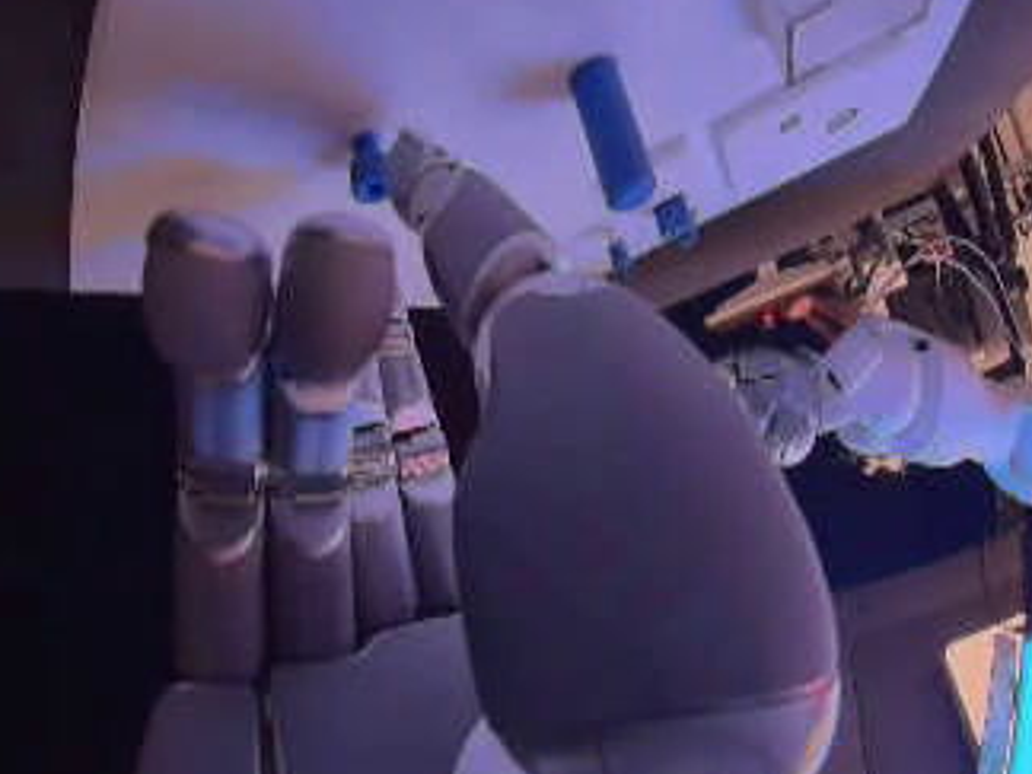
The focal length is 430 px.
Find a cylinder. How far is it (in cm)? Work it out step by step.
Location: (597, 90)
Opposite edges: (590, 59), (636, 208)
Size in the image = sqrt((636 - 590)^2 + (208 - 59)^2) = 156 px
True size ≈ 4.1 cm
Depth = focal length * true size / size in the image = 430 * 4.1 / 156 = 11.3 cm
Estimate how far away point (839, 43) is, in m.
0.112
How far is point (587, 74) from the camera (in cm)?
11.9
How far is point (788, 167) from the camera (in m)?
0.254
